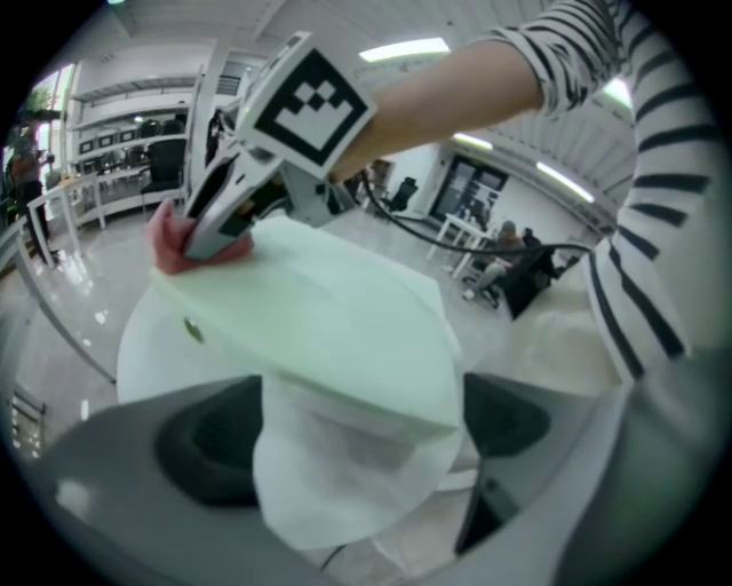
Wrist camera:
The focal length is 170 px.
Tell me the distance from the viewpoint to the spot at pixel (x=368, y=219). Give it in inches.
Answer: The spot at pixel (x=368, y=219) sits about 132.9 inches away.
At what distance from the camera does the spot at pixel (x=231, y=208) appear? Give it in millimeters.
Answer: The spot at pixel (x=231, y=208) sits about 111 millimeters away.
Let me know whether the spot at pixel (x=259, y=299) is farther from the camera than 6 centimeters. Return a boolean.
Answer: True
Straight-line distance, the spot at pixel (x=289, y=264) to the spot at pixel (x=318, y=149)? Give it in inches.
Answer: Estimated: 4.9 inches.
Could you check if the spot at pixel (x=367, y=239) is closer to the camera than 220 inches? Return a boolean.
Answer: True
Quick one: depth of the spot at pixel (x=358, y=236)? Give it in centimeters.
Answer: The camera is 249.5 centimeters from the spot at pixel (x=358, y=236).
